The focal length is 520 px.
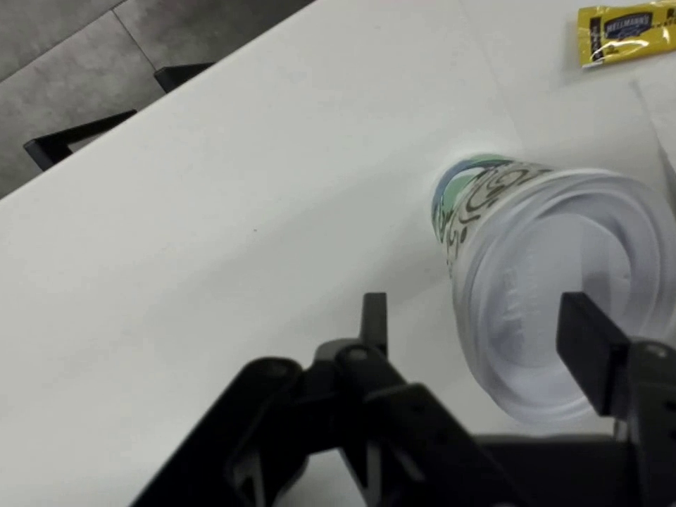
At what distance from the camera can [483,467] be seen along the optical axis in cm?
7.6

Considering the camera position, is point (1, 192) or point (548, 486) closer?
point (548, 486)

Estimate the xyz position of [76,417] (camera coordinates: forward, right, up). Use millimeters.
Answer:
(340, -164, -104)

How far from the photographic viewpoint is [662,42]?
262 mm

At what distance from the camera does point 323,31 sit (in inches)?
10.33

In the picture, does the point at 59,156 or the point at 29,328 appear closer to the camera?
the point at 29,328

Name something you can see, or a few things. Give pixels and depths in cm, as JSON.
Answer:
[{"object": "whitish lid", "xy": [527, 303], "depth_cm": 20.0}, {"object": "table", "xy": [211, 233], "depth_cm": 29.9}]

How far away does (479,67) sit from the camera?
27.1 centimetres

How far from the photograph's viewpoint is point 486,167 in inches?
9.82

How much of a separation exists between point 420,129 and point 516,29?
0.071 metres

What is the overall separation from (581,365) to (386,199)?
0.170 metres

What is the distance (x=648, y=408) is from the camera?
9.0 centimetres

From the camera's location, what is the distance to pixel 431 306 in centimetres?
32.3

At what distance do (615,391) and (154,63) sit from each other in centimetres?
115.8

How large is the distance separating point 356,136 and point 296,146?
3.3 cm

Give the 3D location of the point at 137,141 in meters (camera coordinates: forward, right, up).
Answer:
(0.279, -0.103, 0.058)

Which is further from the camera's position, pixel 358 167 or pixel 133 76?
pixel 133 76

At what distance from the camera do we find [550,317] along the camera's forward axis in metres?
0.205
